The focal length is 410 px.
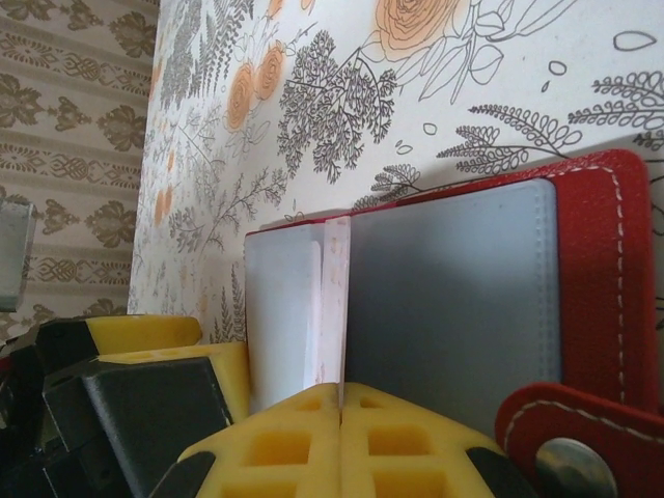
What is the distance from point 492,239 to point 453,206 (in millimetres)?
13

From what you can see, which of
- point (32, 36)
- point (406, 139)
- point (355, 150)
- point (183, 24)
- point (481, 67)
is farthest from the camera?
point (32, 36)

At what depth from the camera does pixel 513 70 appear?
3.57 inches

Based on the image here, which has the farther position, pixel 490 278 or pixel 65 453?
pixel 65 453

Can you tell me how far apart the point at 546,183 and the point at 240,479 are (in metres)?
0.071

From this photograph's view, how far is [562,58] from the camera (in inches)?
3.21

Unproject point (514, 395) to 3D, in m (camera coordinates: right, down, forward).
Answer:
(0.030, 0.025, 0.068)

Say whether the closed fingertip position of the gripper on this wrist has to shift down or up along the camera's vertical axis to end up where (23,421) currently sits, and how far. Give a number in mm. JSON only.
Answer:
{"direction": "down", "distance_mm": 29}

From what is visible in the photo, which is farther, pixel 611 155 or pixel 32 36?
pixel 32 36

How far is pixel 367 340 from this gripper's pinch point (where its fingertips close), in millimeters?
23

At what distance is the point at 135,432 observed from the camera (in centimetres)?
12.7

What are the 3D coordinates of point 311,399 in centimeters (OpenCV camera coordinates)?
(-0.5, 3.0, 8.1)

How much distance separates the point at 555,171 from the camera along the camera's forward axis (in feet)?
0.243

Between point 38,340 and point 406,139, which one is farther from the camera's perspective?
point 38,340

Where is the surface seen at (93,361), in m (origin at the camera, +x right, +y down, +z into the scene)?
(-0.082, 0.038, 0.137)

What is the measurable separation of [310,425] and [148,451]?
0.287ft

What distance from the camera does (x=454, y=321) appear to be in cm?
8.7

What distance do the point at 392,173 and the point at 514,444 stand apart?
79 mm

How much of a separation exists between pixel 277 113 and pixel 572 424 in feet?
0.570

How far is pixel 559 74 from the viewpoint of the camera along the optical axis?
3.22 inches

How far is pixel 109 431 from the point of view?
124mm

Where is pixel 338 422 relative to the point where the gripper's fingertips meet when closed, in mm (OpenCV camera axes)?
(-1, -4, -21)

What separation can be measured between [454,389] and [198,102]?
307 mm

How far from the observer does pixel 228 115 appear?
0.255m

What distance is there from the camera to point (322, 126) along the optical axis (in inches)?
6.22

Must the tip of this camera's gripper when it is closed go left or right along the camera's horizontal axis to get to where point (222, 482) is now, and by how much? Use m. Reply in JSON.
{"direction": "left", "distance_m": 0.017}

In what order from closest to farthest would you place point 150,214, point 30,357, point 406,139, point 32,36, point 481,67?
point 481,67 < point 406,139 < point 30,357 < point 150,214 < point 32,36
